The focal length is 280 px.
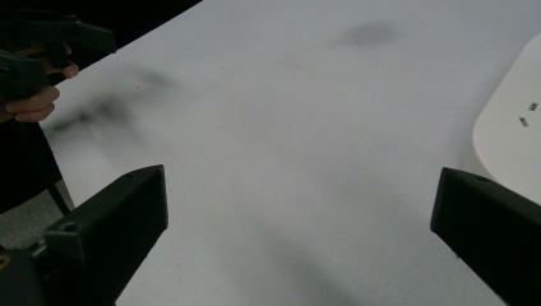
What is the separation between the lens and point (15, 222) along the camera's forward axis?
50.42 inches

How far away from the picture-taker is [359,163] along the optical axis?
20.3 centimetres

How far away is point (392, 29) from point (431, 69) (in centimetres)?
8.5

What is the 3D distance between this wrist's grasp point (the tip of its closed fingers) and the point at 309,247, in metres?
0.082

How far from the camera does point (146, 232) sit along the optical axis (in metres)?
0.077

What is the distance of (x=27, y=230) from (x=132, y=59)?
1238 millimetres

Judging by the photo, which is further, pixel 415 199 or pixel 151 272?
pixel 151 272

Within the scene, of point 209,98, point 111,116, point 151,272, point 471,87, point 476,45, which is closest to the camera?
point 151,272

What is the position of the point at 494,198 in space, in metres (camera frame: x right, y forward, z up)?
(0.057, 0.070, -0.012)

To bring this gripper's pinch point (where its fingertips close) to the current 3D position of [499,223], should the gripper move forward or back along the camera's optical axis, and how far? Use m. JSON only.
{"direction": "back", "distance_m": 0.044}

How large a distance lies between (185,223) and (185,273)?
39 mm

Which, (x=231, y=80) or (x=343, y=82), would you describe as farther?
(x=231, y=80)

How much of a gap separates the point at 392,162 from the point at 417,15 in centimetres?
21.0

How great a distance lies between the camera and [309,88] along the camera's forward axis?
0.279 meters

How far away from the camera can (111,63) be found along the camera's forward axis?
0.497 metres

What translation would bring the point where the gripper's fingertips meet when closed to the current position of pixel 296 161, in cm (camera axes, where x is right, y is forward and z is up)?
(1.2, 11.0, 0.0)

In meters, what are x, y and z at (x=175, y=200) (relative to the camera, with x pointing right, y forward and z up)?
(-0.080, 0.234, -0.041)

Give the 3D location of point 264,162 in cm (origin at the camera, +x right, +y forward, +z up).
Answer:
(-0.4, 23.1, -0.8)

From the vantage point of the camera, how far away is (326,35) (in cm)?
33.8

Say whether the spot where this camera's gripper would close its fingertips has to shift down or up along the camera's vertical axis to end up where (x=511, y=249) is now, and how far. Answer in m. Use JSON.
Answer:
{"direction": "down", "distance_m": 0.017}

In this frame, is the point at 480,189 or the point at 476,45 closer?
the point at 480,189

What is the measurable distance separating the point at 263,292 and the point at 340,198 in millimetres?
78

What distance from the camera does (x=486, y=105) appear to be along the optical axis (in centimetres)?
16.8

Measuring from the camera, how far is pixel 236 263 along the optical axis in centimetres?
18.1

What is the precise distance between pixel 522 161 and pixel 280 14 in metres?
0.367

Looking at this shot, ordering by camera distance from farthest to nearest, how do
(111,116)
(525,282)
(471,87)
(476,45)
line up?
(111,116) > (476,45) > (471,87) > (525,282)

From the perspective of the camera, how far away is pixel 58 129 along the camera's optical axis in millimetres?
382
